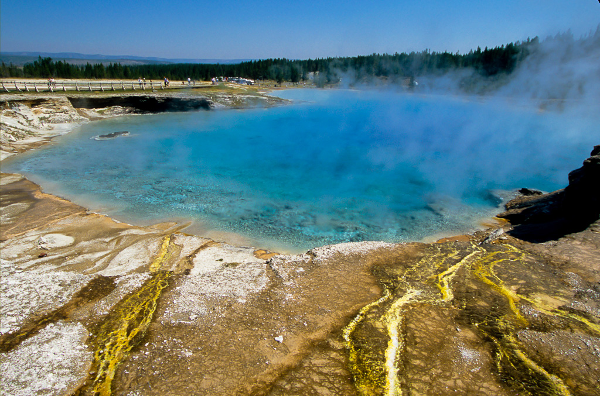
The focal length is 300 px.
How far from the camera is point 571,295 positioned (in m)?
5.39

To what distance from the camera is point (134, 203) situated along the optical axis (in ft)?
35.2

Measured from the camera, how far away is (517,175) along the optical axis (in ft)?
48.4

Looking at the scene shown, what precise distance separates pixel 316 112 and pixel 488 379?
3237 centimetres

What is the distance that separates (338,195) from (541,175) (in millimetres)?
10745

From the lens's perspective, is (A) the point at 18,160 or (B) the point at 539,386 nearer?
(B) the point at 539,386

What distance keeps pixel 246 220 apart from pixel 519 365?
7.59 meters

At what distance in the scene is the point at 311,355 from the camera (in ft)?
14.4

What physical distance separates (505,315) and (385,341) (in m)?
2.15

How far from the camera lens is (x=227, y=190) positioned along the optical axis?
1242 centimetres

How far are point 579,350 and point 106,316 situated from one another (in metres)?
7.28

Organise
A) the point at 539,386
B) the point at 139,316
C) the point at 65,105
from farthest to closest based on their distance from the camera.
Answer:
the point at 65,105
the point at 139,316
the point at 539,386

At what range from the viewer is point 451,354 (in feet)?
14.0

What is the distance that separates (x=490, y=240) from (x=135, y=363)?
847 cm

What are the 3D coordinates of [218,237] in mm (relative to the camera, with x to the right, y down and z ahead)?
(-2342, 1125, 8695)

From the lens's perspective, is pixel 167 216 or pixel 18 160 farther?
pixel 18 160

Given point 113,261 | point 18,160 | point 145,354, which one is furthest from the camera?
point 18,160

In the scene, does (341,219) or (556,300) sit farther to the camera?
(341,219)

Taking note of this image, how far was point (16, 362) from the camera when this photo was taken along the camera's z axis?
4.32 metres

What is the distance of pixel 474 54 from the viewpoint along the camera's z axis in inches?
1838

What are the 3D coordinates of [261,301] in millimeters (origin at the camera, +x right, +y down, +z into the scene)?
(-706, 1909, 5586)

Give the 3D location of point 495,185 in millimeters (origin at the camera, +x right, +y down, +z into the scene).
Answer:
(8674, -570, 13430)

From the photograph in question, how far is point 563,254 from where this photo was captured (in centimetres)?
677
